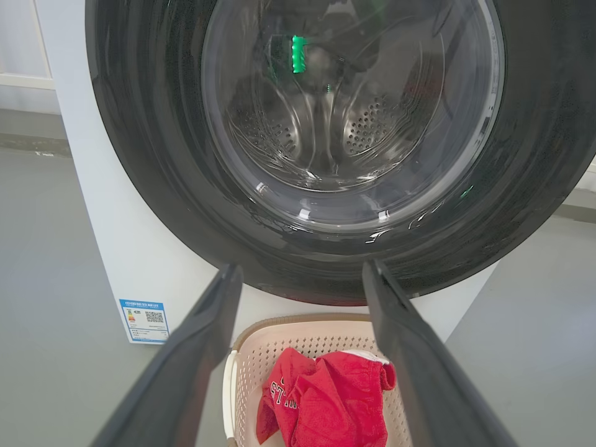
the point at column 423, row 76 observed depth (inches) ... 12.0
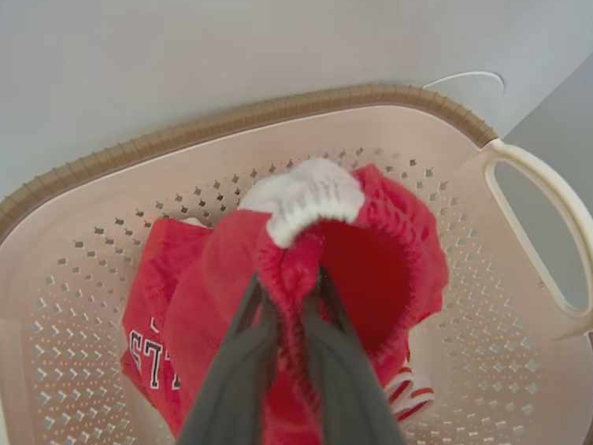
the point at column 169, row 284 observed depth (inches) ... 8.2
